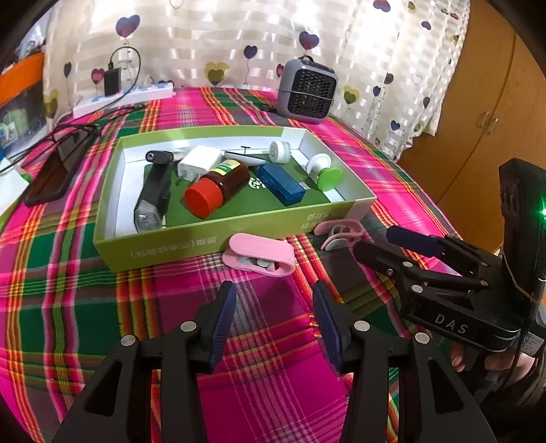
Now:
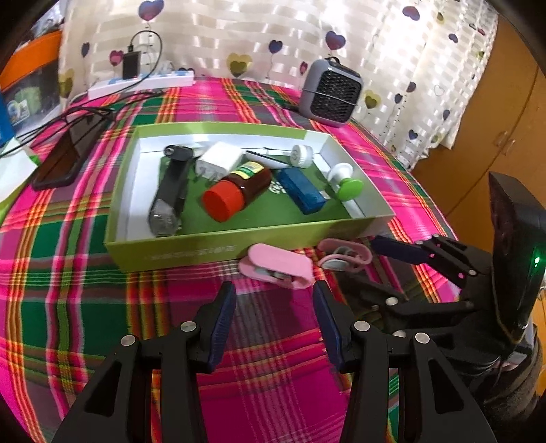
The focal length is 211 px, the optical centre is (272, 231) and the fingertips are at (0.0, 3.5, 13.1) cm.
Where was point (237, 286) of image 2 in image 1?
[222, 277]
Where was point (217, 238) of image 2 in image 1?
[198, 228]
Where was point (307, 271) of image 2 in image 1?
[290, 256]
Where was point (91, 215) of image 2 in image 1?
[82, 224]
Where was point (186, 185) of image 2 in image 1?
[168, 187]
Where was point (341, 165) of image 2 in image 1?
[319, 156]
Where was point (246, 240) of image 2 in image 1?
[227, 230]
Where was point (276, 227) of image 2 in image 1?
[254, 214]
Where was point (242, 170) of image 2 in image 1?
[220, 167]
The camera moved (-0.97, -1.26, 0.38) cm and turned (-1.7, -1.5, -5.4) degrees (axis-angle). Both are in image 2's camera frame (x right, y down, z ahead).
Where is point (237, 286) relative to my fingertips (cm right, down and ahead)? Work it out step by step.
Same point in image 1: (222, 277)
Lens distortion: small
With the camera's turn undone = (222, 277) rotated by (1.7, 1.5, 5.4) degrees = (224, 266)
Shift in y = 266 - 286 = -20 px
Pixels from centre = 266 - 231 = 35 px
Depth = (focal length * move down - pixels from centre * move ahead) / shift = (211 * (-1.26) - 35 * 0.38) / (-20) = (-265.86 - 13.3) / (-20) = -279.16 / (-20) = 14.0 cm
Right of the camera = (x - centre x) * depth / focal length = (237 - 272) * 14.0 / 211 = -2.3 cm
Down from the camera = (y - centre y) * depth / focal length = (286 - 231) * 14.0 / 211 = 3.6 cm
From the fingertips = (right, down, depth) - fingertips = (-2.3, 3.6, 14.0) - (0.0, 3.5, 13.1) = (-2.3, 0.1, 0.9) cm
Would closing now pinch that exact spot? maybe
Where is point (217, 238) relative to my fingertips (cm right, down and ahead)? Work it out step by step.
Same point in image 1: (198, 228)
Lens distortion: small
With the camera's turn undone = (198, 228) rotated by (1.7, 1.5, 5.4) degrees = (205, 215)
Shift in y = 215 - 238 = -23 px
Pixels from centre = 215 - 231 = -16 px
Depth = (focal length * move down - pixels from centre * move ahead) / shift = (211 * (-1.26) - (-16) * 0.38) / (-23) = (-265.86 - (-6.08)) / (-23) = -259.78 / (-23) = 11.3 cm
Right of the camera = (x - centre x) * depth / focal length = (217 - 272) * 11.3 / 211 = -2.9 cm
Down from the camera = (y - centre y) * depth / focal length = (238 - 231) * 11.3 / 211 = 0.4 cm
From the fingertips = (right, down, depth) - fingertips = (-2.9, 0.4, 11.3) - (0.0, 3.5, 13.1) = (-2.9, -3.1, -1.8) cm
Would closing now pinch that exact spot? no
